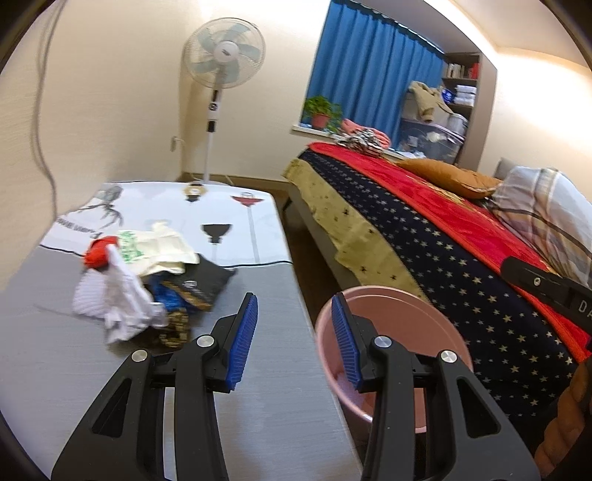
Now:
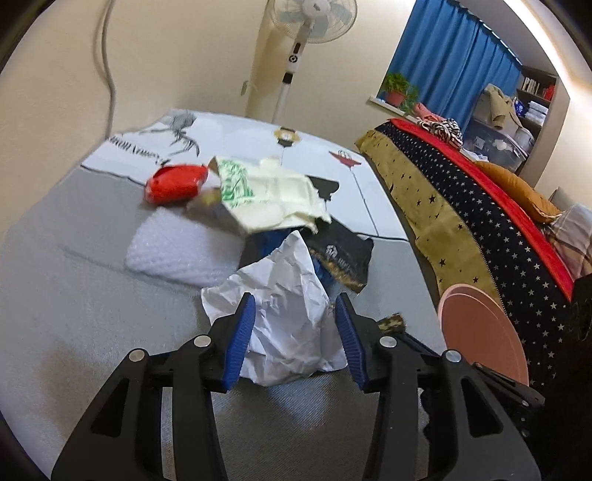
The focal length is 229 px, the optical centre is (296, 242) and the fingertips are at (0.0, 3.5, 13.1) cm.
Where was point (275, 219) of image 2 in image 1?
[143, 270]
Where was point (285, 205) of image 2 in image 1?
[153, 259]
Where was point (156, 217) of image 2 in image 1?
[88, 277]
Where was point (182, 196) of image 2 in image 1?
[105, 261]
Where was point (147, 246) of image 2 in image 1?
[83, 298]
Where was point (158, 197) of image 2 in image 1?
[91, 264]
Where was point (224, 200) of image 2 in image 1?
[123, 261]
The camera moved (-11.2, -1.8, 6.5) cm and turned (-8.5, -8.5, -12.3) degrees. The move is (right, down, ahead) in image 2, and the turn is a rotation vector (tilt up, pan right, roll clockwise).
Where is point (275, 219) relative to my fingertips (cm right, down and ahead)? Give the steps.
Match in image 1: (143, 270)
Lens distortion: too large to triangulate
Depth ≈ 15.5 cm
Right of the camera = (x - centre x) * depth / focal length = (275 - 296) * 15.5 / 229 = -1.4 cm
Down from the camera = (y - centre y) * depth / focal length = (219 - 242) * 15.5 / 229 = -1.6 cm
From the fingertips = (right, down, depth) - fingertips = (-1.4, -1.6, 15.5) - (0.0, 3.5, 13.1) = (-1.4, -5.1, 2.4) cm
Would the fingertips close on that exact spot? no
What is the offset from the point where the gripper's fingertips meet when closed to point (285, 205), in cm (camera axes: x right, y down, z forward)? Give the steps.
Match in image 1: (153, 259)
Lens distortion: too large to triangulate
Depth ≈ 17.8 cm
Right of the camera = (x - centre x) * depth / focal length = (285 - 296) * 17.8 / 229 = -0.9 cm
Down from the camera = (y - centre y) * depth / focal length = (205 - 242) * 17.8 / 229 = -2.9 cm
From the fingertips = (right, down, depth) - fingertips = (-0.9, -2.9, 17.8) - (0.0, 3.5, 13.1) = (-0.9, -6.4, 4.7) cm
Would the fingertips close on that exact spot? no
